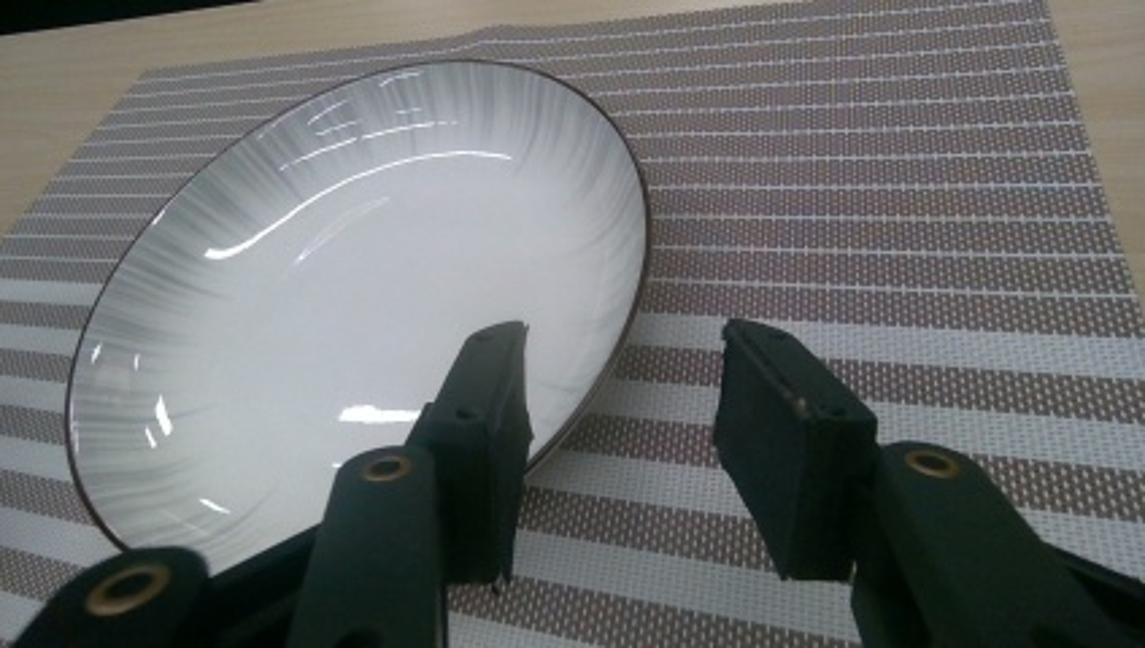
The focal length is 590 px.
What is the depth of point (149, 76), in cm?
34.5
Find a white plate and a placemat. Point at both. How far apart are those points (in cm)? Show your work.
White plate: pixel (422, 211), depth: about 22.1 cm
Placemat: pixel (857, 133), depth: about 19.8 cm
Offset across the image: about 15.5 cm
Depth offset = 22.1 - 19.8 = 2.3 cm
Total distance = sqrt(offset across the image^2 + depth offset^2) = sqrt(15.5^2 + 2.3^2) = 15.7 cm
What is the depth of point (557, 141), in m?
0.199
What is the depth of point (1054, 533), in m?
0.128
